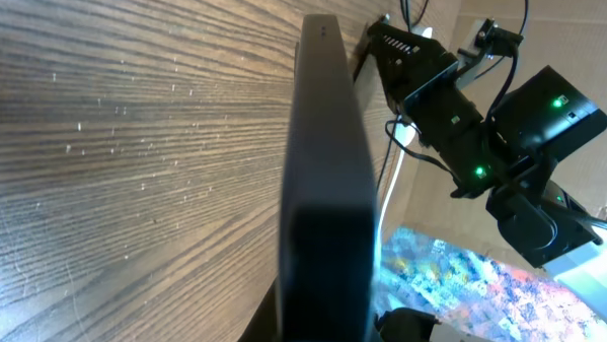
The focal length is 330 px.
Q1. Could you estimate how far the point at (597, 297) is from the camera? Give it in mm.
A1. Maybe 304 millimetres.

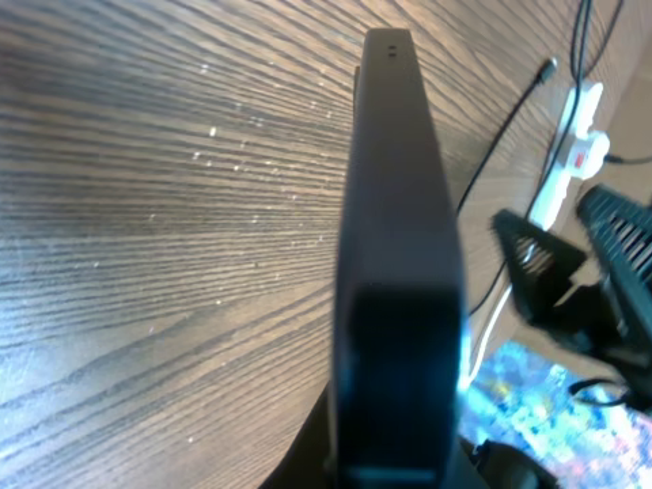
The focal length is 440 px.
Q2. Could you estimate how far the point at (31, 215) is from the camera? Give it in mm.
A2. Maybe 136 millimetres.

